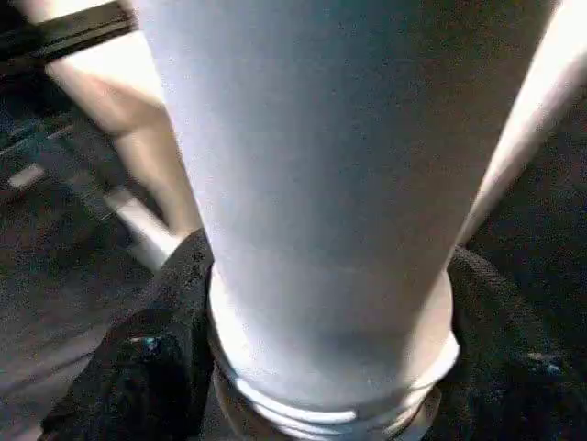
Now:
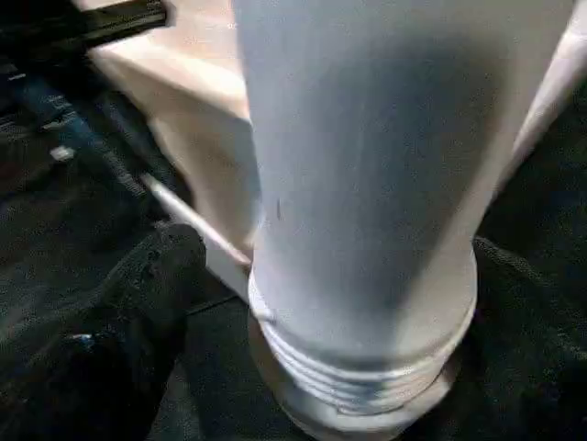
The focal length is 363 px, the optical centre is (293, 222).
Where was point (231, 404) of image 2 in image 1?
out of view
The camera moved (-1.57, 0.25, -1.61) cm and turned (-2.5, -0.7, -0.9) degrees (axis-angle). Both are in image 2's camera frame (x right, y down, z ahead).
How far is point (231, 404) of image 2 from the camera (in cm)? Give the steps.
Same point in image 1: out of view, so can't triangulate
Depth ≈ 13.6 cm
